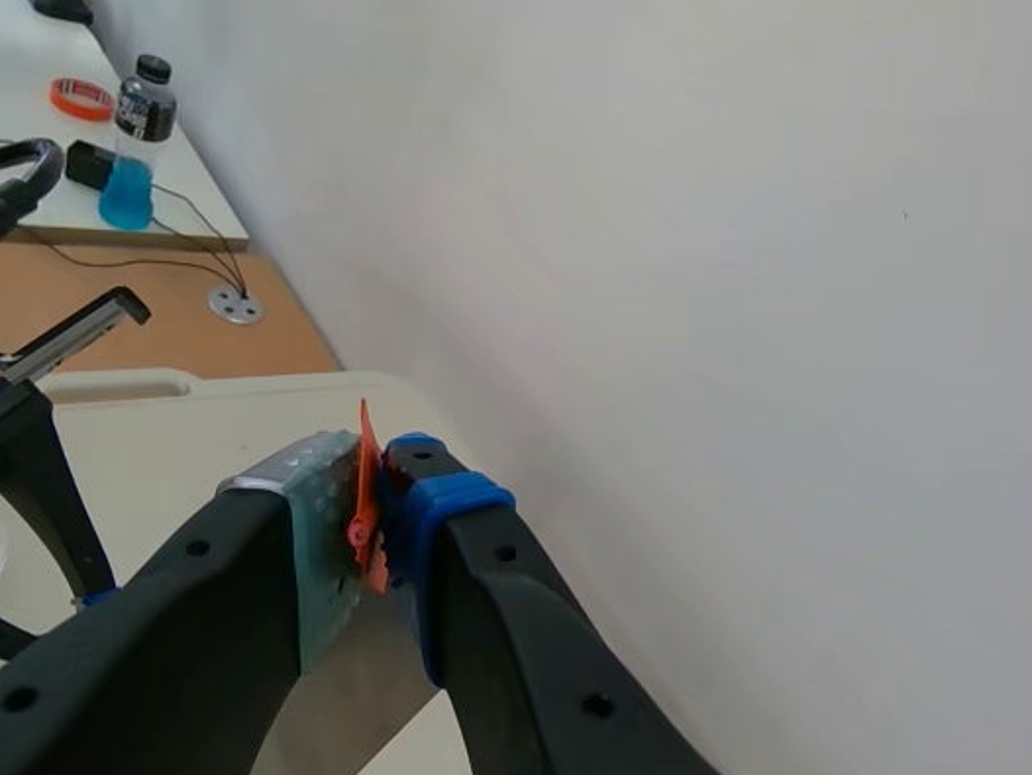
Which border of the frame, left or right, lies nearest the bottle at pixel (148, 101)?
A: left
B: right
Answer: A
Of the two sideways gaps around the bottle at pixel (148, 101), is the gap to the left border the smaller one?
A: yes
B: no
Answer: A
